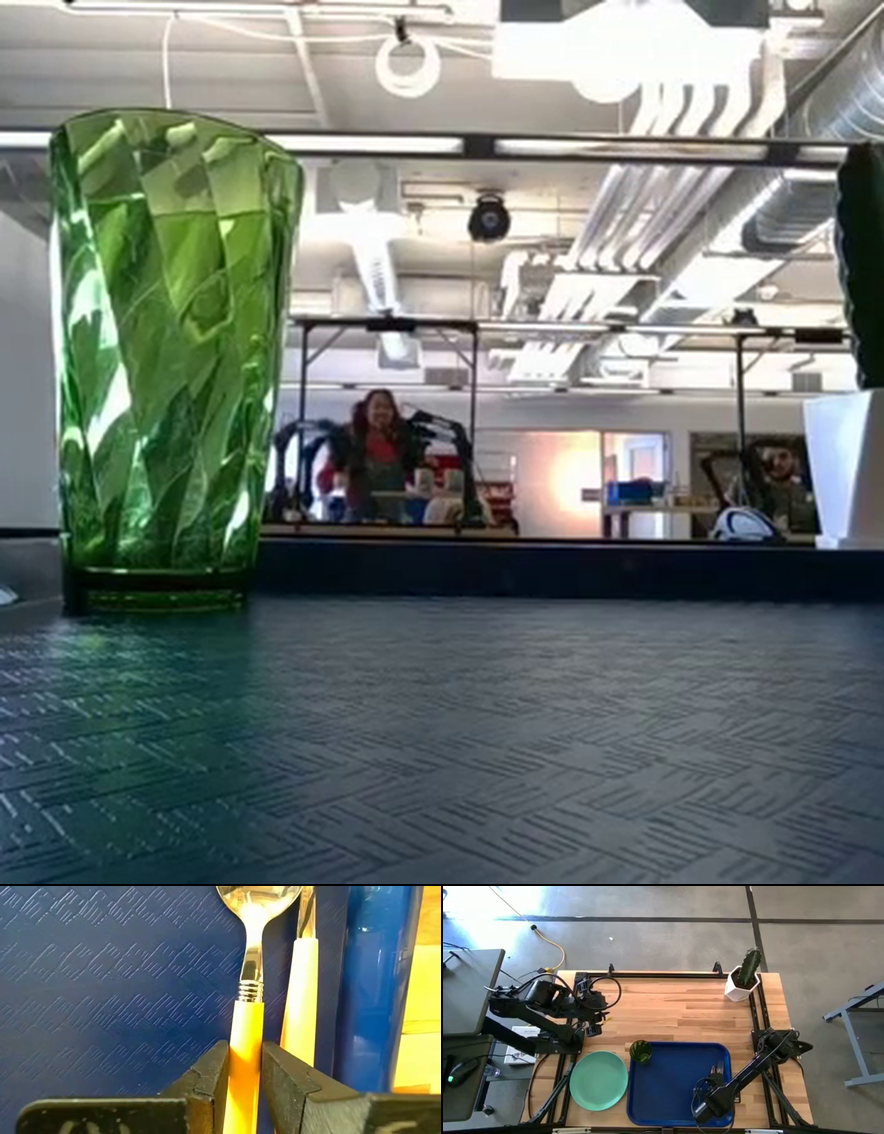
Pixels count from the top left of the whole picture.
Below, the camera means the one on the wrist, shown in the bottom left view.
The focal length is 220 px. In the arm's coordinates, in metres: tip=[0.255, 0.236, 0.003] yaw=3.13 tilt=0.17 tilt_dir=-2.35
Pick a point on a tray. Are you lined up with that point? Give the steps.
Tray: at (103, 989)
Where the gripper would land: (245, 1048)
Error right in the image ~ -0.065 m
Error up in the image ~ 0.028 m
Image right, in the arm's axes = (cos(yaw), sin(yaw)) = (cos(3.13), sin(3.13)) = (-1.000, 0.012)
Image up, in the arm's axes = (-sin(yaw), cos(yaw)) = (-0.012, -1.000)
Move = error right * image right + error up * image up = -0.065 * (-1.000, 0.012) + 0.028 * (-0.012, -1.000) = (0.065, -0.029) m
New position = tip + move = (0.255, 0.236) + (0.065, -0.029) = (0.320, 0.207) m
Length of the move = sqrt(0.065**2 + (-0.029)**2) = 0.071 m
Lined up (within 0.02 m)? 0.071 >= 0.02, so no
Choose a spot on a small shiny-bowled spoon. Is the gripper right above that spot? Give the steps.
Small shiny-bowled spoon: at (253, 975)
Where the gripper would land: (245, 1048)
Error right in the image ~ 0.003 m
Error up in the image ~ 0.035 m
Image right, in the arm's axes = (cos(yaw), sin(yaw)) = (cos(3.13), sin(3.13)) = (-1.000, 0.012)
Image up, in the arm's axes = (-sin(yaw), cos(yaw)) = (-0.012, -1.000)
Move = error right * image right + error up * image up = 0.003 * (-1.000, 0.012) + 0.035 * (-0.012, -1.000) = (-0.003, -0.035) m
New position = tip + move = (0.255, 0.236) + (-0.003, -0.035) = (0.252, 0.201) m
Length of the move = sqrt((-0.003)**2 + (-0.035)**2) = 0.035 m
Lined up (within 0.02 m)? 0.035 >= 0.02, so no
